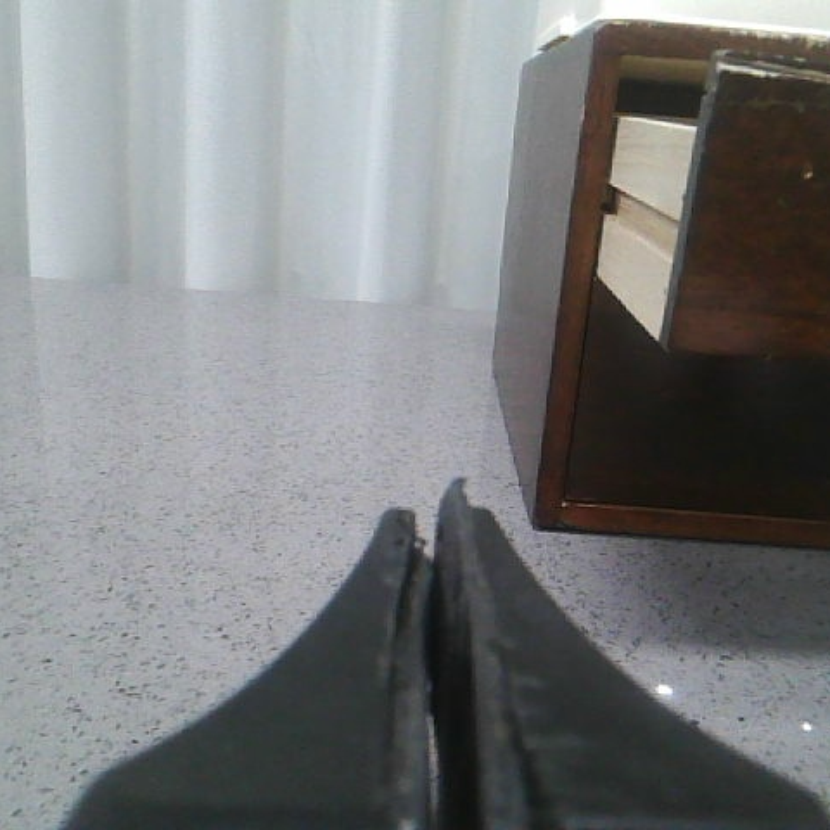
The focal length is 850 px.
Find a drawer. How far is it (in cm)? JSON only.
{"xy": [798, 220], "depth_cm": 22.7}
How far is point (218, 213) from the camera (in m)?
0.758
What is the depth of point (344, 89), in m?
0.727
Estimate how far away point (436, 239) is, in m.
0.776
